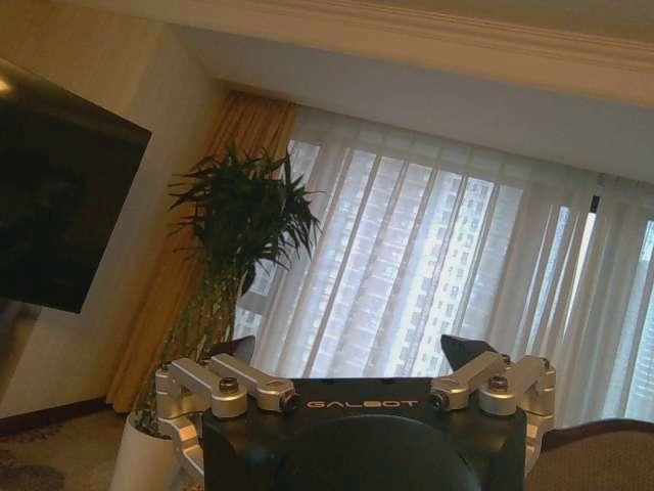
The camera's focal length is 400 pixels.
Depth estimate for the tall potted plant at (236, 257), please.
75.5 in.

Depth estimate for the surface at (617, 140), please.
72.7 in.

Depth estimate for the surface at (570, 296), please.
91.7 in.

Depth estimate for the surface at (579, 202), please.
95.0 in.

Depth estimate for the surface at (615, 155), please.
78.2 in.

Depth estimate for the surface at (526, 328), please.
91.8 in.

